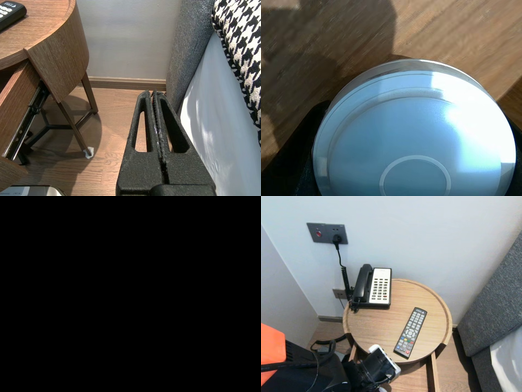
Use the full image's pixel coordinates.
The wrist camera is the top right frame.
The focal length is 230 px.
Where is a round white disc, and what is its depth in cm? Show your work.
Position in the image: (413, 153)
Edges: (312, 148), (516, 150)
Span in the image = sqrt((516 - 312)**2 + (150 - 148)**2) = 204 px
Actual span ~ 7.4 cm
Depth = focal length * actual span / span in the image = 230 * 7.4 / 204 = 8.3 cm
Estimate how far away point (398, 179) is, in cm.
8.2
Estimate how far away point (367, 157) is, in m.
0.08
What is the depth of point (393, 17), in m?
0.12
